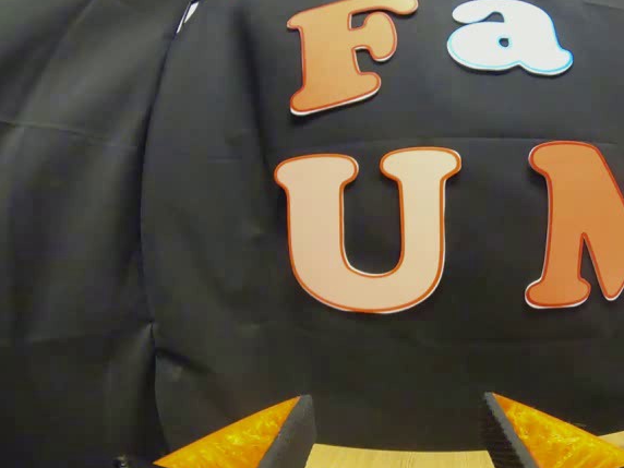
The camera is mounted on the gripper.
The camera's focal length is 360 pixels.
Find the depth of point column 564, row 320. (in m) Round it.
Approximately 0.46 m
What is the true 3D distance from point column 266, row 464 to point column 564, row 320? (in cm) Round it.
Approximately 58 cm
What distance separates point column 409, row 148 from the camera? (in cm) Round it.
Approximately 55 cm
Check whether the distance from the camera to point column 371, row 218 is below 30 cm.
No
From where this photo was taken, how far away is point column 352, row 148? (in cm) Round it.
Approximately 59 cm
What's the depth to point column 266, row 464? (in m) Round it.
Approximately 0.09 m
